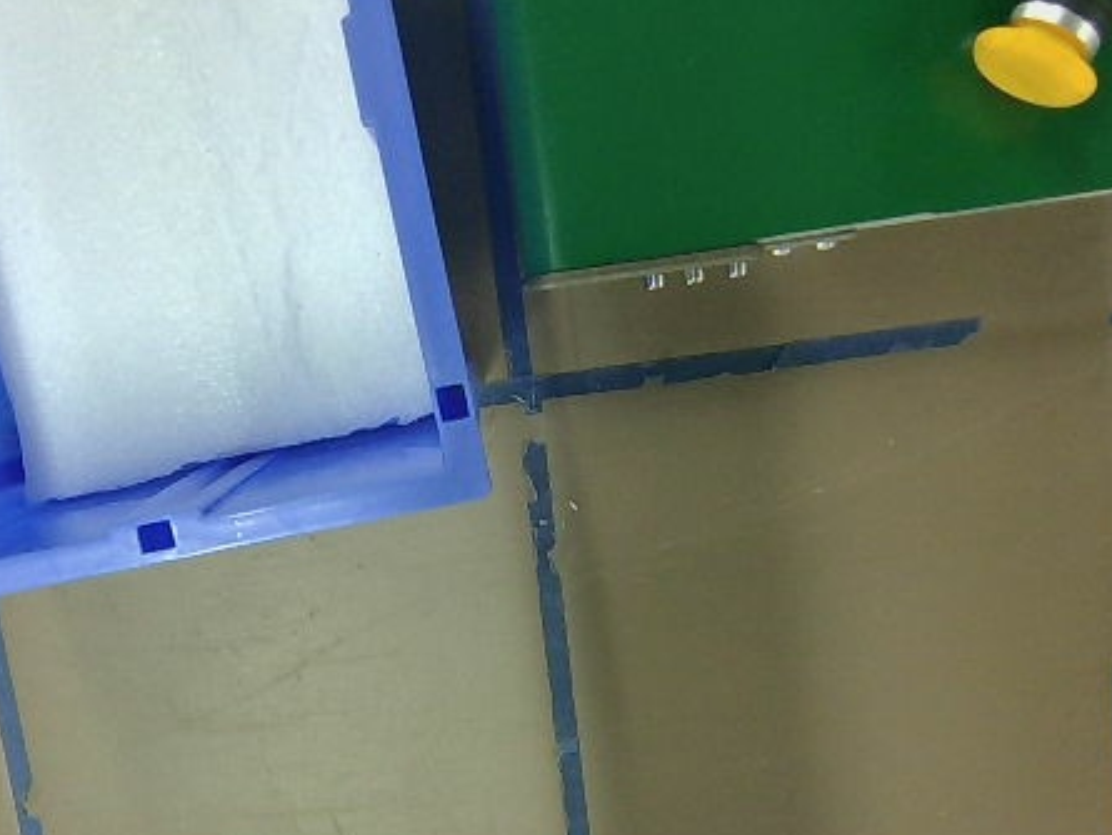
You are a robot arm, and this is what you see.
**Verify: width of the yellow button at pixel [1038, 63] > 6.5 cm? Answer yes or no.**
No

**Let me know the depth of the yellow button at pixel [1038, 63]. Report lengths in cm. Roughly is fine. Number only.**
36

